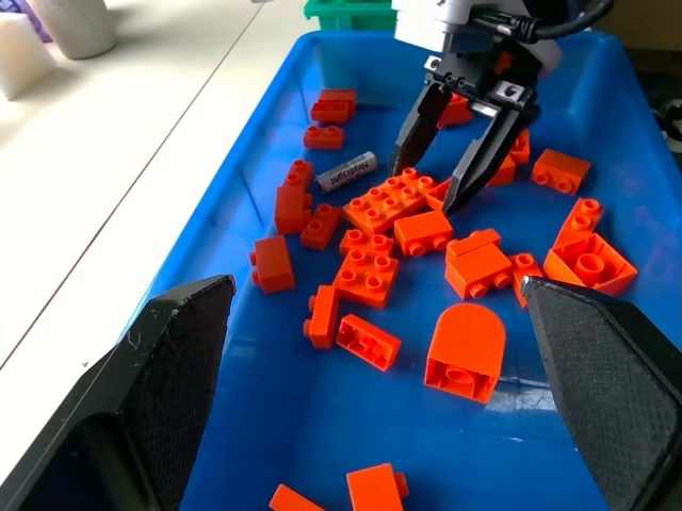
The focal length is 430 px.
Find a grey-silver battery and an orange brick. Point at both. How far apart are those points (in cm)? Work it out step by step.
Grey-silver battery: pixel (363, 164), depth ≈ 28.9 cm
Orange brick: pixel (315, 236), depth ≈ 25.6 cm
Difference across the image ≈ 6.0 cm
Depth difference = 28.9 − 25.6 = 3.3 cm
Total distance = √(difference across the image² + depth difference²) = √(6.0² + 3.3²) = 6.8 cm
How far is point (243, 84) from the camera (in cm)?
40.4
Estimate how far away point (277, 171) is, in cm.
27.9
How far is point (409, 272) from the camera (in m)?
0.242
